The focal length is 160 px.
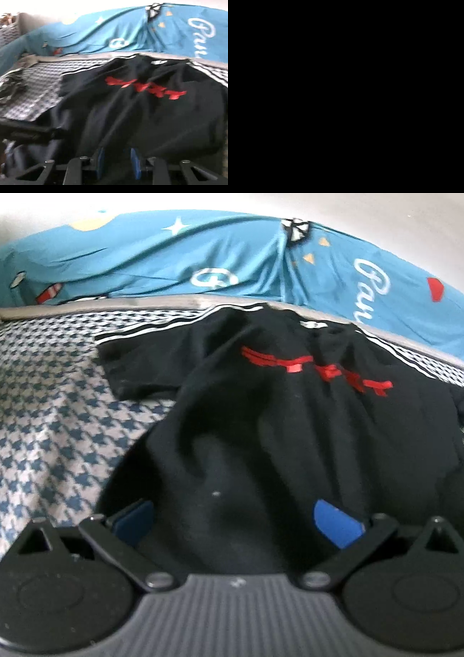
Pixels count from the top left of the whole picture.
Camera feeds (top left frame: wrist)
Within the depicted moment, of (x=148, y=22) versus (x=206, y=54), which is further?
(x=148, y=22)

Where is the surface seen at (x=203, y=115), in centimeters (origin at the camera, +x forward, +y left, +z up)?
(25.2, -16.2, -3.8)

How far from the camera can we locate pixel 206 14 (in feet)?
1.249

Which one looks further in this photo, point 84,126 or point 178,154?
point 84,126

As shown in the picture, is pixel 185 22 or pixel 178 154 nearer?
pixel 178 154

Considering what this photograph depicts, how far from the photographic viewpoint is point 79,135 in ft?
0.956

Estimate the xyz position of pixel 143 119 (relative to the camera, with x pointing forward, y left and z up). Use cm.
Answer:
(28.9, -5.5, -5.0)

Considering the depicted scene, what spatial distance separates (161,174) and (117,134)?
20.7cm

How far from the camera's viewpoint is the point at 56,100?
43.1cm

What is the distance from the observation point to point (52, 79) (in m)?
0.552

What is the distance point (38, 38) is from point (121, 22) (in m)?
0.493

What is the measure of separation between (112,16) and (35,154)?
506mm

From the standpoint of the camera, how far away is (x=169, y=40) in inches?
18.22

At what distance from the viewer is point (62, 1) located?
2.194 ft

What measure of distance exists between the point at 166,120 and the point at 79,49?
0.511 meters

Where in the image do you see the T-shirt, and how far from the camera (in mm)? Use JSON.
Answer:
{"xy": [146, 115], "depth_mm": 294}

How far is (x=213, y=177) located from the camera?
0.196 ft

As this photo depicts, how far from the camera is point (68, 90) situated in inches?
17.54
